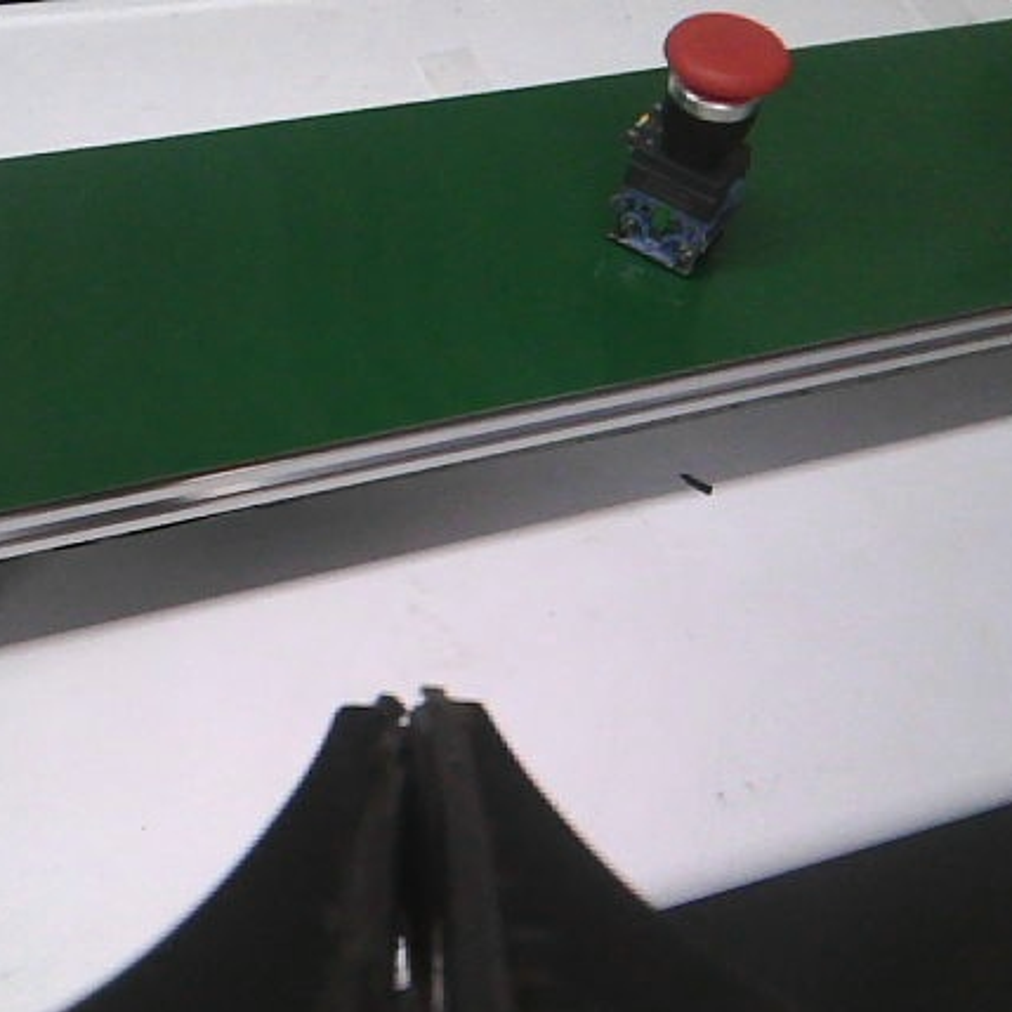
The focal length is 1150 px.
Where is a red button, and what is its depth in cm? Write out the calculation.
Location: (727, 57)
Edge pixels: (667, 50), (791, 66)
Size in pixels = √((791 - 667)² + (66 - 50)²) = 125 px
Actual size ≈ 3.6 cm
Distance = focal length · actual size / size in pixels = 1150 · 3.6 / 125 = 33.1 cm
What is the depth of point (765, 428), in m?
0.452
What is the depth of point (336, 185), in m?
0.410
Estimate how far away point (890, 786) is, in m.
0.371
